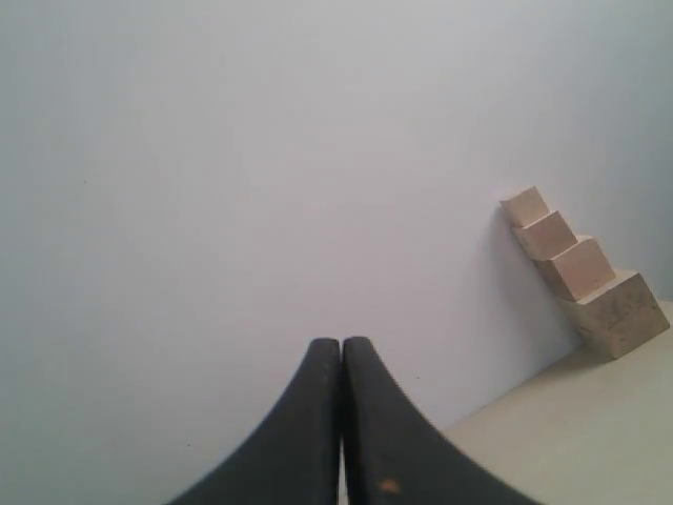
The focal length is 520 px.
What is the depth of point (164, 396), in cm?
65.0
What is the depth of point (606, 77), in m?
0.69
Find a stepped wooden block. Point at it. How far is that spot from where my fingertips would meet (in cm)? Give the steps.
Where the fingertips would meet: pixel (341, 377), depth ≈ 12.0 cm
Stepped wooden block: pixel (620, 316), depth ≈ 62.7 cm
Ahead = object depth − fingertip depth = 62.7 − 12.0 = 50.7 cm
Right of the fingertips ≈ 34.1 cm
Down from the fingertips ≈ 6.7 cm
Straight-line distance = √(ahead² + right² + down²) = √(50.7² + 34.1² + 6.7²) = 61.5 cm
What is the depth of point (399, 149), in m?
0.66
